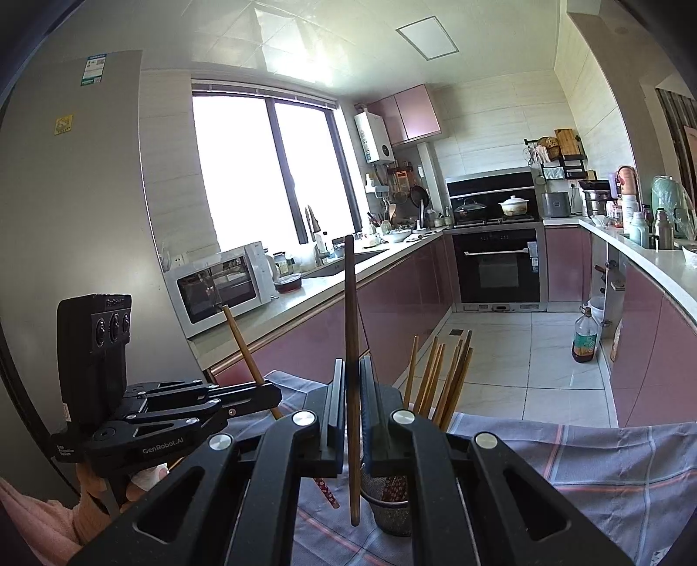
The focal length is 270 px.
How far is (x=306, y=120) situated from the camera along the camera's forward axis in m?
1.914

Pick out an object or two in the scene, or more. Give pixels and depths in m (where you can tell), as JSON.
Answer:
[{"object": "dark chopstick", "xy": [351, 348]}, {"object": "holder", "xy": [393, 510], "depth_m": 0.190}]

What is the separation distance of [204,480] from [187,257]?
1315 millimetres

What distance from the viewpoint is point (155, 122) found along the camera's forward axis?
0.855 meters

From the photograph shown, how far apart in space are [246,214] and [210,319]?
894mm

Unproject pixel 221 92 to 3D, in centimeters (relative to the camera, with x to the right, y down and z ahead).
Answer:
(-84.1, -137.3, 120.0)

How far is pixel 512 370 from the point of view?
4.600ft

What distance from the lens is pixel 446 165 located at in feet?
7.880

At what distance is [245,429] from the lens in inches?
17.57

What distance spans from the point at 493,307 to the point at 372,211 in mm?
1395

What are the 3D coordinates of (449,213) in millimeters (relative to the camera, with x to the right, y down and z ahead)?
(1010, -890, 2484)

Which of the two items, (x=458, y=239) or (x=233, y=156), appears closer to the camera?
(x=233, y=156)

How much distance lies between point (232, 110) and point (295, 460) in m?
2.004

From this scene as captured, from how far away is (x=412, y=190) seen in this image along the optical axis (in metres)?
2.587

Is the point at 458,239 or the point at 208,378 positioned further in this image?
the point at 458,239

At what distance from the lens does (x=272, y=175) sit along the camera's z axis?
1.661 metres

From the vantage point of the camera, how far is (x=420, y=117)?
209.4 centimetres

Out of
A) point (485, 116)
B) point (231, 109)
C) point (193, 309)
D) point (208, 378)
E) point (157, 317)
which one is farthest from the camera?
point (485, 116)
